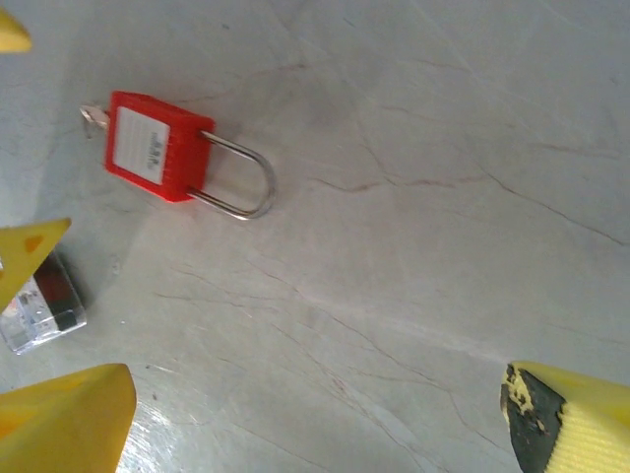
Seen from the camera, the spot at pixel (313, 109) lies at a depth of 15.5 centimeters.
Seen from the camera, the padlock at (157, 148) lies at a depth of 16.7 centimeters.
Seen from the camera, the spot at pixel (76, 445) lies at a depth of 7.4 centimeters.
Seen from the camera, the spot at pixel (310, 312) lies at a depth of 17.6 centimeters.
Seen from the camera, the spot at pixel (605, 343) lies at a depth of 12.9 centimeters.
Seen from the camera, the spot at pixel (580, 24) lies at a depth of 11.4 centimeters.
